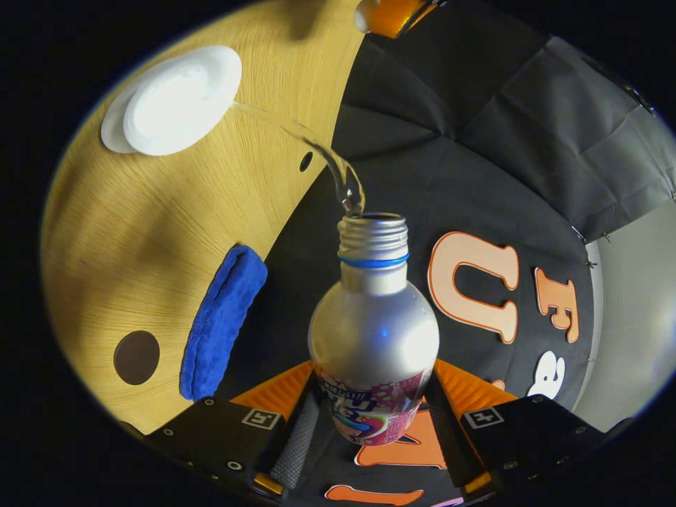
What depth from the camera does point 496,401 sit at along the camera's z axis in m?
0.060

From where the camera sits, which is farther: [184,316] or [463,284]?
[463,284]

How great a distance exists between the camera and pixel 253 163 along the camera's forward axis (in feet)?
1.055

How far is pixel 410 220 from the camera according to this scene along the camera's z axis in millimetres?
543

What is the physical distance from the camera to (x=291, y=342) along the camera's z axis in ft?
1.368

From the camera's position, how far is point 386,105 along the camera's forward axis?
585mm

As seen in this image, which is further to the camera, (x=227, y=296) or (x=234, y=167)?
(x=227, y=296)

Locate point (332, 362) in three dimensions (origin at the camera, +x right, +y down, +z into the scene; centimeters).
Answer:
(-0.4, 5.3, 8.6)

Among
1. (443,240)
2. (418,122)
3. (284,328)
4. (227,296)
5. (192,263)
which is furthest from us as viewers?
(418,122)

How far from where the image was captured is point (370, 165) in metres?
0.625

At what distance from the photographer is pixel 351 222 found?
0.086 metres

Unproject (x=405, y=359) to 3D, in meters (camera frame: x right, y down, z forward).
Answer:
(0.026, 0.049, 0.079)

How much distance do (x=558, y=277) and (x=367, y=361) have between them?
33.69 inches

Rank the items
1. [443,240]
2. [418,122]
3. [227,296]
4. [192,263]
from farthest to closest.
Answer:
[418,122]
[443,240]
[227,296]
[192,263]

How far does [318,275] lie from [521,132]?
0.800 metres

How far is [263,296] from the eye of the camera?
0.466 m

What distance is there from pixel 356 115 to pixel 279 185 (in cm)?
45.3

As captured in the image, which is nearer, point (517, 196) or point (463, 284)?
point (463, 284)

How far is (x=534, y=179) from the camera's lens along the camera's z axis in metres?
0.563

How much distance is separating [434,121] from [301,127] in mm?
482

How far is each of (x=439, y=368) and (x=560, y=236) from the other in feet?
3.123

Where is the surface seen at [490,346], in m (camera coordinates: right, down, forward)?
(0.339, 0.242, 0.386)

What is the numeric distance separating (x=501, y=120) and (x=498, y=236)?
1.456 feet
